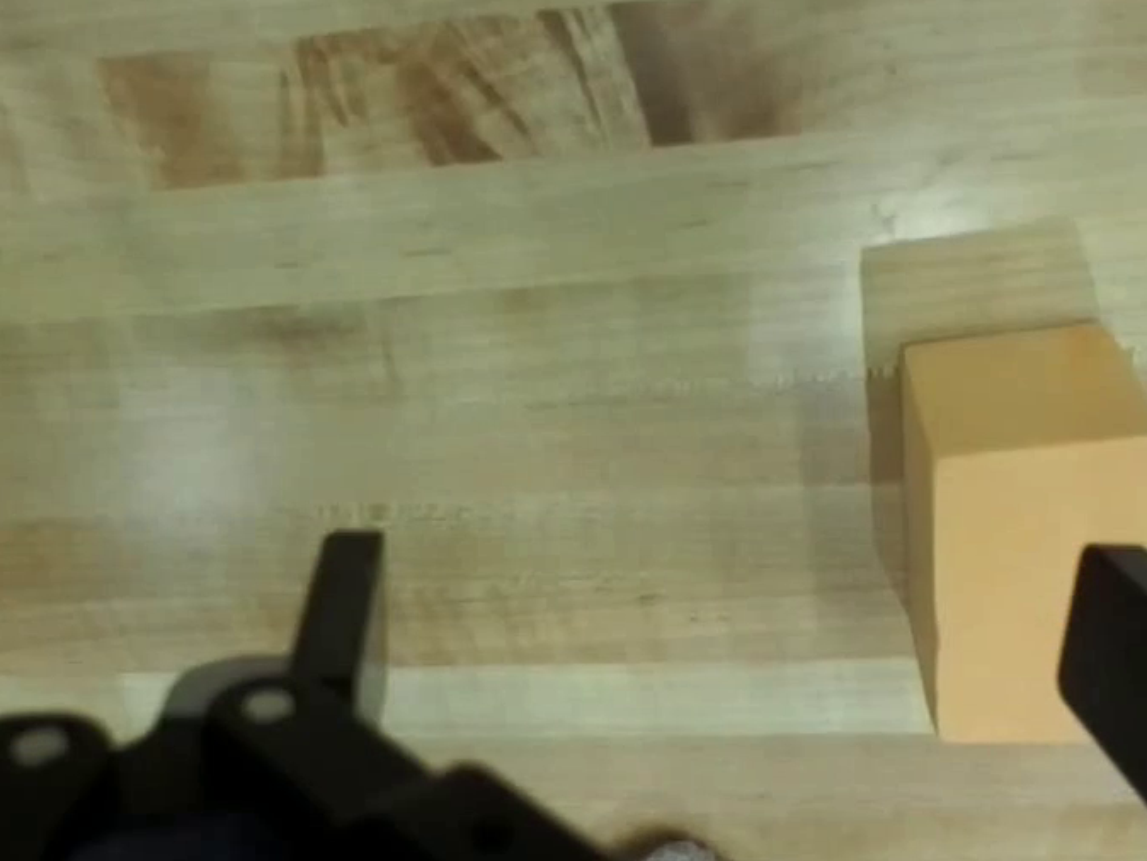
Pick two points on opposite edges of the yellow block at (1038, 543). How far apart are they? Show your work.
Physical span ≈ 7.9 cm
Edge pixels: (1029, 331), (1047, 741)
Span in the image = √((1047 - 1029)² + (741 - 331)²) = 410 px
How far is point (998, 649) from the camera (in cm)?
22.9
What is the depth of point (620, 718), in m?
0.309
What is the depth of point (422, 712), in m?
0.314
